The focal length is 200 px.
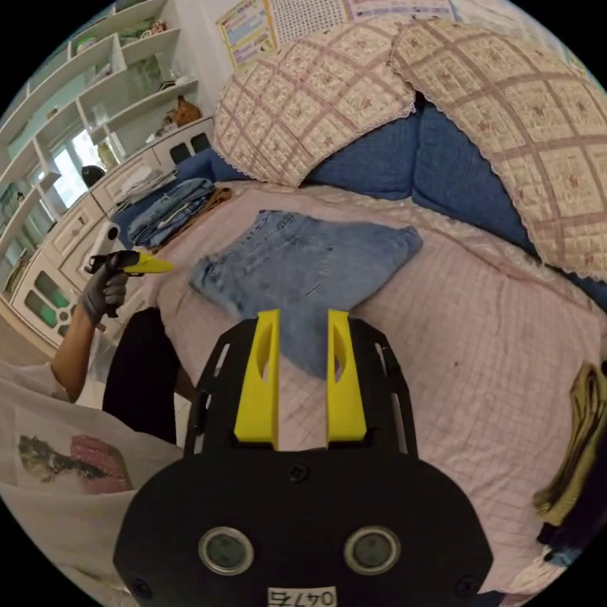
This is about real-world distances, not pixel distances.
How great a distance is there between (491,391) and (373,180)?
74.8cm

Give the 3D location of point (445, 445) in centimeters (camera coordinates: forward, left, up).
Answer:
(22.6, -22.2, -22.3)

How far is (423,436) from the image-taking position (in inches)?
9.79

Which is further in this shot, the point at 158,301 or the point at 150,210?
the point at 150,210

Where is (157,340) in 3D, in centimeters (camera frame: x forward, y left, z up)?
(58.5, 49.1, -11.7)

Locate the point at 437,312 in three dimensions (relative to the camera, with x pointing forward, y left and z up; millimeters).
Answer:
(368, -274, -17)

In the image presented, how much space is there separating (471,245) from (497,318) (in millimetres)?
248

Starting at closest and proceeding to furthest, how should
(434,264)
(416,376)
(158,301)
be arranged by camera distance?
(416,376)
(434,264)
(158,301)

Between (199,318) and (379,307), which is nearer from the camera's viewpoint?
(379,307)

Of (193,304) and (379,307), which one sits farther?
(193,304)

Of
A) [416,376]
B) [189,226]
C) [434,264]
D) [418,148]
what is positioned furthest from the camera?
[189,226]

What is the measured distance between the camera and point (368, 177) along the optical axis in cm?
66.8

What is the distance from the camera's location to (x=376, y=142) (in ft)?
1.868

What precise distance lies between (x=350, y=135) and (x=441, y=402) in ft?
2.744

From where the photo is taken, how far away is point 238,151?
982 mm

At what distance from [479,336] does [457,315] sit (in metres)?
0.064

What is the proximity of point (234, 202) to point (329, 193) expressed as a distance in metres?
0.487

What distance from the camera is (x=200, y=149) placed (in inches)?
62.08

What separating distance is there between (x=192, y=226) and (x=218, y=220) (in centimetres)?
18.6

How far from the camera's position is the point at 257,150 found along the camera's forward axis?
35.05 inches

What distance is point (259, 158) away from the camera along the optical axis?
2.985 feet

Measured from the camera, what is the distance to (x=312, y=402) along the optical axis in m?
0.337

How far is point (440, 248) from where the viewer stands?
470 mm
